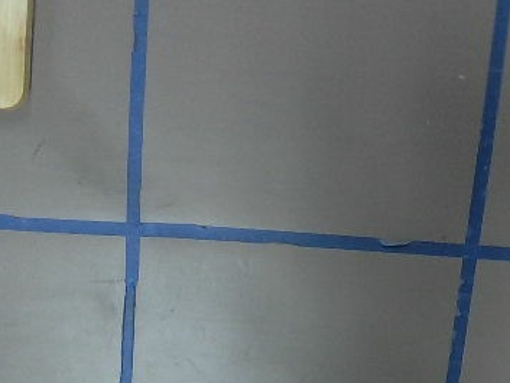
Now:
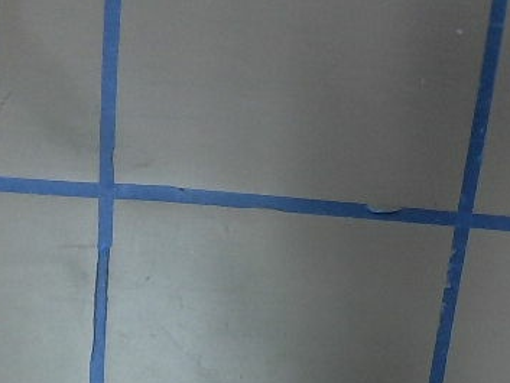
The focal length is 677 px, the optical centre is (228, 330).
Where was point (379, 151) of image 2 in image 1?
[389, 188]
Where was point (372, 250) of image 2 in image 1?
[384, 281]
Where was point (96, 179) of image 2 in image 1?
[123, 219]
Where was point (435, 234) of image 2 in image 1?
[444, 265]
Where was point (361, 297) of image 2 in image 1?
[376, 325]
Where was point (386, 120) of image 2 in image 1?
[395, 159]
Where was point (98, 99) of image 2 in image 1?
[126, 144]
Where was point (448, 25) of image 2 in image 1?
[451, 71]
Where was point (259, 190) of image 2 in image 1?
[276, 226]
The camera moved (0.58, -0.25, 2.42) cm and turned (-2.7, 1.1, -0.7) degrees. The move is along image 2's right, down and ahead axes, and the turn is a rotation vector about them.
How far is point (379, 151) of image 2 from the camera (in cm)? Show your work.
In image 1: (389, 188)
Lens distortion: small
Without the rotation = (389, 188) rotated by (2.7, -1.1, 0.7) degrees = (379, 157)
Parallax in y = 157 − 151 = 6 px, too small to triangulate
Depth by eye ≈ 43.8 cm
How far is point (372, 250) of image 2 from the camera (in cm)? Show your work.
In image 1: (384, 281)
Lens distortion: small
Without the rotation = (384, 281) rotated by (2.7, -1.1, 0.7) degrees = (372, 251)
Parallax in y = 251 − 250 = 1 px, too small to triangulate
Depth by eye ≈ 45.3 cm
